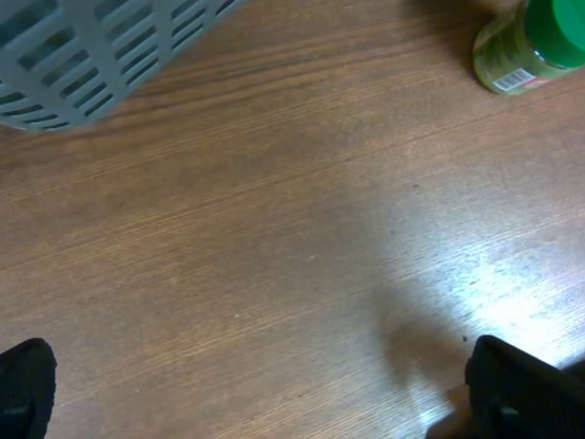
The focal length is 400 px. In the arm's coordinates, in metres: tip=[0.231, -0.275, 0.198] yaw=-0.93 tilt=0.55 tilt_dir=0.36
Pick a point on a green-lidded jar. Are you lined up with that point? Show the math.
Green-lidded jar: pixel (556, 34)
Where the gripper would land: (228, 282)
Error right in the picture ≈ 0.211 m
Error up in the picture ≈ 0.172 m
Picture right, in the arm's axes = (cos(yaw), sin(yaw)) = (cos(-0.93), sin(-0.93)) = (0.598, -0.802)
Picture up, in the arm's axes = (-sin(yaw), cos(yaw)) = (0.802, 0.598)
Move = error right × picture right + error up × picture up = 0.211 × (0.598, -0.802) + 0.172 × (0.802, 0.598) = (0.264, -0.066) m
Target = tip + move = (0.231, -0.275) + (0.264, -0.066) = (0.495, -0.341) m
Distance to move = √(0.264² + (-0.066)²) = 0.272 m
Lined up (within 0.02 m)? 0.272 ≥ 0.02, so no
